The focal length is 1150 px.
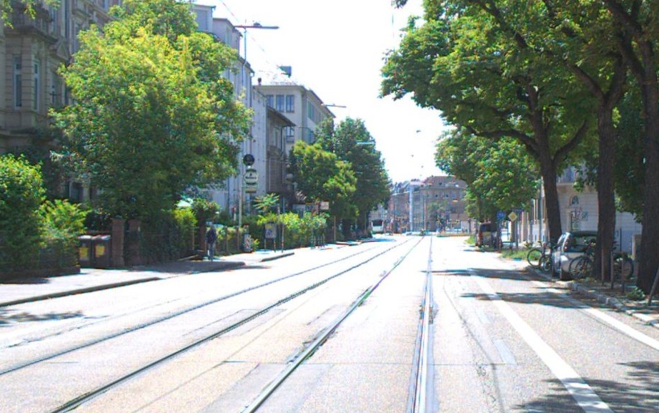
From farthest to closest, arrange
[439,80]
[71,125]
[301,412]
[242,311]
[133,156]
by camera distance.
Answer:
[71,125], [133,156], [439,80], [242,311], [301,412]

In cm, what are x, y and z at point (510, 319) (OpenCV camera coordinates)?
(296, 176, 1869)

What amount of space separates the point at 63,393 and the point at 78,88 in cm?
3790

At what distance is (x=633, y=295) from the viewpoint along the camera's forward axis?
78.2ft

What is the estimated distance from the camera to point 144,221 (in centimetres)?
4708

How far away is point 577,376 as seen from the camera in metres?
11.8

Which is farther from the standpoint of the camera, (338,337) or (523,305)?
(523,305)

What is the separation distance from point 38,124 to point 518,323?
35.1 metres

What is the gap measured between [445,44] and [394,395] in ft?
110

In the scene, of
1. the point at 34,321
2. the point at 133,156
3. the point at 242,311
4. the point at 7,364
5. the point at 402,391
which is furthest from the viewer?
the point at 133,156

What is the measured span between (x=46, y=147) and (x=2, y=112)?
3.66m

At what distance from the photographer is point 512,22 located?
2960 centimetres

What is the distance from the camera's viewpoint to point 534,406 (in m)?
9.88

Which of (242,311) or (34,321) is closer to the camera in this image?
(34,321)

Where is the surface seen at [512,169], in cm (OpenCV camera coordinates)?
(1058, -206, 6630)

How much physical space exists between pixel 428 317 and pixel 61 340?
20.8 feet

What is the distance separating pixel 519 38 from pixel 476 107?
13.6m

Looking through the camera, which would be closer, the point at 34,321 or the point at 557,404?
the point at 557,404

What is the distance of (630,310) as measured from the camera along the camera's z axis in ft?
69.6

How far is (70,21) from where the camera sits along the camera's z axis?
56.2 m

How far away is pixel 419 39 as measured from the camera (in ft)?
146

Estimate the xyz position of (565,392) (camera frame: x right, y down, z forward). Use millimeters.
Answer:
(2203, 1655, 10586)

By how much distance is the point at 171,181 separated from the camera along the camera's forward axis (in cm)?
4825
